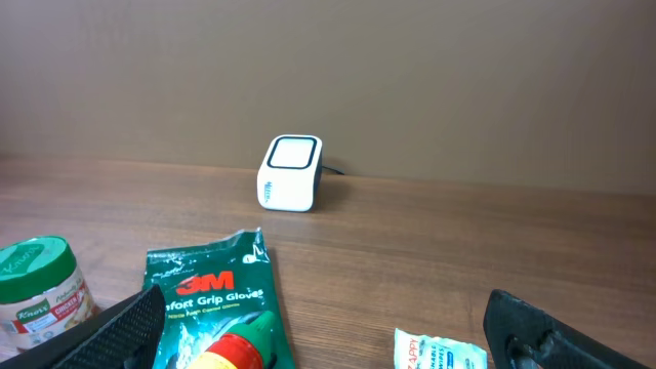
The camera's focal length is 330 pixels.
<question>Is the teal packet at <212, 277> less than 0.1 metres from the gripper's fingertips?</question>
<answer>No.</answer>
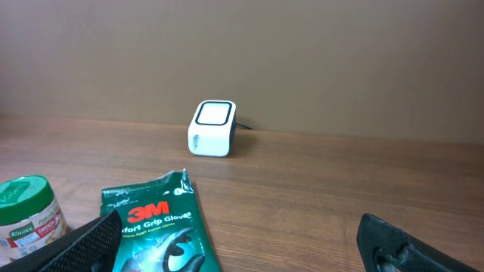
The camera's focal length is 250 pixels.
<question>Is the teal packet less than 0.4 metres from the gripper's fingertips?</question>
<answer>Yes.</answer>
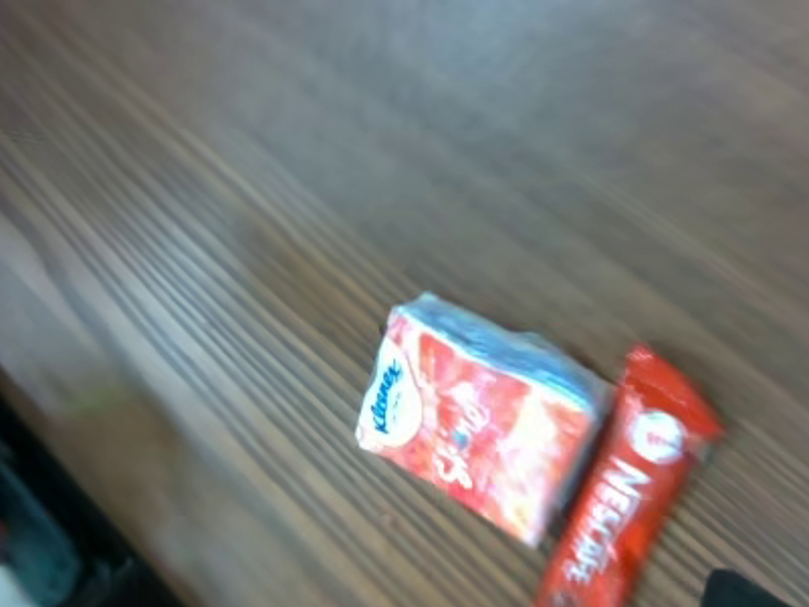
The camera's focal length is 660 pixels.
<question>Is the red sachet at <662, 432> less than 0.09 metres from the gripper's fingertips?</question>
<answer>No.</answer>
